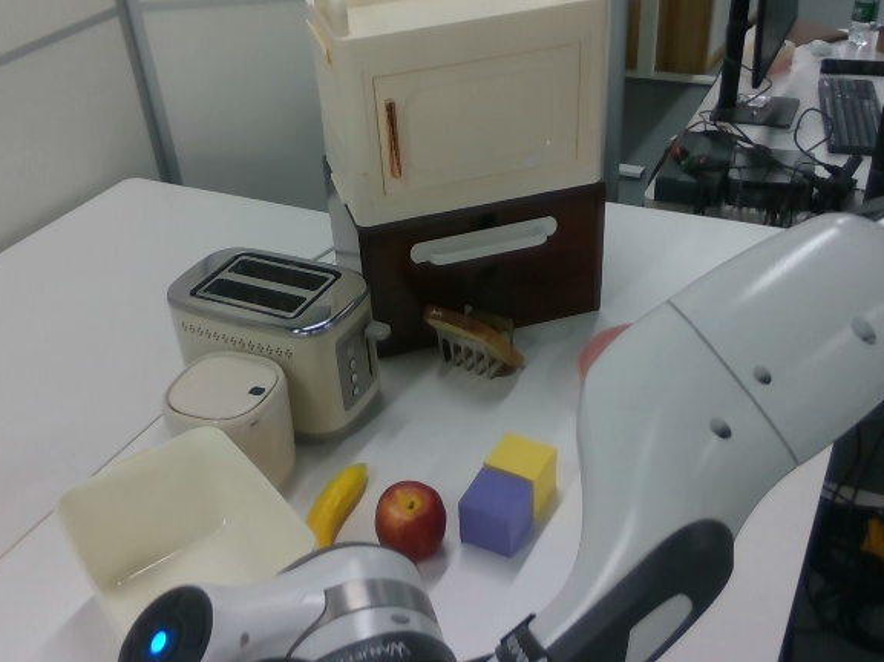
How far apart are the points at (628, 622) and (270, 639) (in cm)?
19.2
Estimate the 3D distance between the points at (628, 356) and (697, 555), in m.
0.105
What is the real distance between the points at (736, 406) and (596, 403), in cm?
7.0
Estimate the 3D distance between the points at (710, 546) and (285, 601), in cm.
22.8
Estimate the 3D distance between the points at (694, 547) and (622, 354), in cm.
10.5
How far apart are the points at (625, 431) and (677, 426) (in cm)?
2.6
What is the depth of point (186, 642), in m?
0.492
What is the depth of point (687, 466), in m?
0.451
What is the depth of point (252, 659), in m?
0.503
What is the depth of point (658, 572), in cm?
43.5
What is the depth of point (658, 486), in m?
0.450
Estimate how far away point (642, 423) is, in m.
0.464
